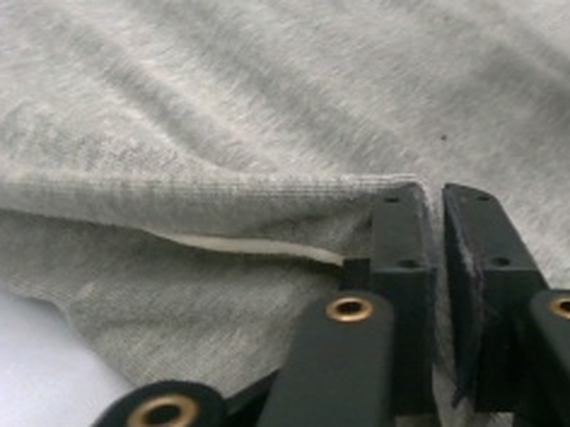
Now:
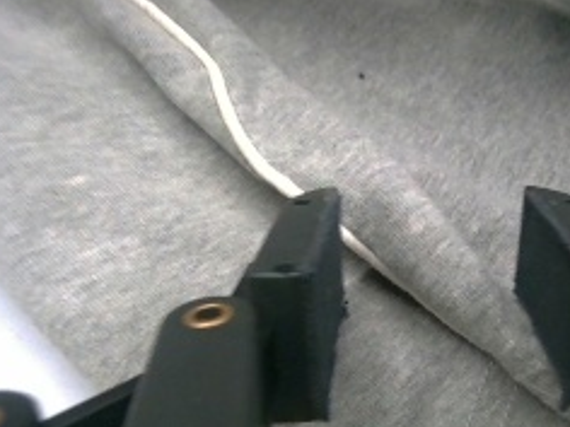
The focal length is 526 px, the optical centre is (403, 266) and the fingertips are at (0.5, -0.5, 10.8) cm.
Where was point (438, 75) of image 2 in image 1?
[504, 147]
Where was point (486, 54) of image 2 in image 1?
[541, 135]
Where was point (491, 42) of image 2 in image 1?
[544, 126]
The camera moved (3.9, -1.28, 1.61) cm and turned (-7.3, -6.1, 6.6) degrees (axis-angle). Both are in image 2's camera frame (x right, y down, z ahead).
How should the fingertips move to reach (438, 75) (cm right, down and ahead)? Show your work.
In image 1: (504, 147)
Lens distortion: small
Corrected for the turn = (504, 147) rotated by (7.3, 6.1, -6.6) degrees = (549, 55)
Disparity in x = 549 − 438 = 111 px
Pixels from centre = 549 − 403 = 146 px
Depth = (focal length × move right − pixels from centre × move ahead) / disparity = (526 × 3.9 − 146 × 1.61) / 111 = (2051.4 − 235.06) / 111 = 1816.34 / 111 = 16.4 cm
Right of the camera = (x − centre x) × depth / focal length = (438 − 403) × 16.4 / 526 = 1.1 cm
Down from the camera = (y − centre y) × depth / focal length = (75 − 266) × 16.4 / 526 = -6.0 cm
From the fingertips = (right, down, depth) − fingertips = (1.1, -6.0, 16.4) − (0.5, -0.5, 10.8) = (0.6, -5.5, 5.6) cm
Between the fingers? no
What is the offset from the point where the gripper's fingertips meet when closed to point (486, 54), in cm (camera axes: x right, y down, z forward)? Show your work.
In image 1: (541, 135)
Lens distortion: small
Corrected for the turn = (541, 135) rotated by (7.3, 6.1, -6.6) degrees = (589, 35)
Disparity in x = 589 − 486 = 103 px
Pixels from centre = 589 − 403 = 186 px
Depth = (focal length × move right − pixels from centre × move ahead) / disparity = (526 × 3.9 − 186 × 1.61) / 103 = (2051.4 − 299.46) / 103 = 1751.94 / 103 = 17.0 cm
Right of the camera = (x − centre x) × depth / focal length = (486 − 403) × 17.0 / 526 = 2.7 cm
Down from the camera = (y − centre y) × depth / focal length = (54 − 266) × 17.0 / 526 = -6.9 cm
From the fingertips = (right, down, depth) − fingertips = (2.7, -6.9, 17.0) − (0.5, -0.5, 10.8) = (2.2, -6.4, 6.2) cm
Between the fingers? no
